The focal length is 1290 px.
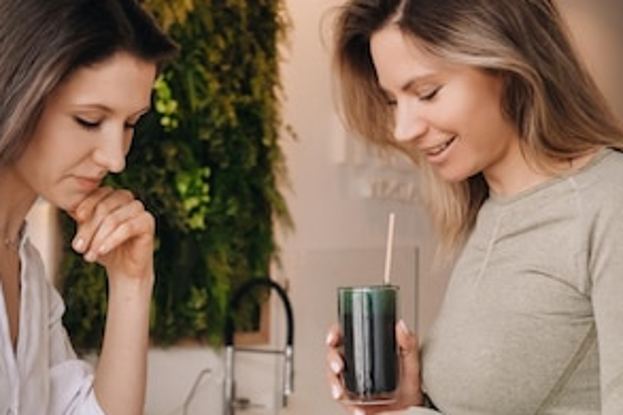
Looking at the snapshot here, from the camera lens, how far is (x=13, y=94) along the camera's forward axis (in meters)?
1.35

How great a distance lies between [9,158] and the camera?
54.6 inches

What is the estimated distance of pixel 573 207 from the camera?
1.47 meters

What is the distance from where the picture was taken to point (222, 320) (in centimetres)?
441

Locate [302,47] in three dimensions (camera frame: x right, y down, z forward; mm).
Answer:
(-33, -598, 4879)

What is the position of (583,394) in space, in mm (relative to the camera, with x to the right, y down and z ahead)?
(307, 211, 1467)

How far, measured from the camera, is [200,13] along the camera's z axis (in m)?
4.34

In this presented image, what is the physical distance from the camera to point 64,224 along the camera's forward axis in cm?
393

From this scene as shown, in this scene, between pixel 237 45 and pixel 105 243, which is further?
pixel 237 45

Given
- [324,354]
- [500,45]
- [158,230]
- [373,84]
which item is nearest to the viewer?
[500,45]

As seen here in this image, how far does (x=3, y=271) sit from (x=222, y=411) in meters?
3.09

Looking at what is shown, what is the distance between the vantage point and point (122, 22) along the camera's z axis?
143 centimetres

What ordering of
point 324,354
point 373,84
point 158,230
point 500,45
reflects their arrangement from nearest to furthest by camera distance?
point 500,45 → point 373,84 → point 158,230 → point 324,354

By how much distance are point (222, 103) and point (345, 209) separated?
0.84 meters

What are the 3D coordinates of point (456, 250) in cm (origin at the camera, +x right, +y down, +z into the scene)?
(20, 6, 183)

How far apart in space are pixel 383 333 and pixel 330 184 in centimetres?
335

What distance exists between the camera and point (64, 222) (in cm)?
394

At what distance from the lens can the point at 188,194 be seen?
427cm

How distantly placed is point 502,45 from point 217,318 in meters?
2.98

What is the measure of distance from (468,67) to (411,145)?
17 cm

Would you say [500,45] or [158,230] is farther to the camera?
[158,230]

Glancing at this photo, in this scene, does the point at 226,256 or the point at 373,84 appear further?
the point at 226,256

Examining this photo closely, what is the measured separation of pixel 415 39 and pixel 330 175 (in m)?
3.39
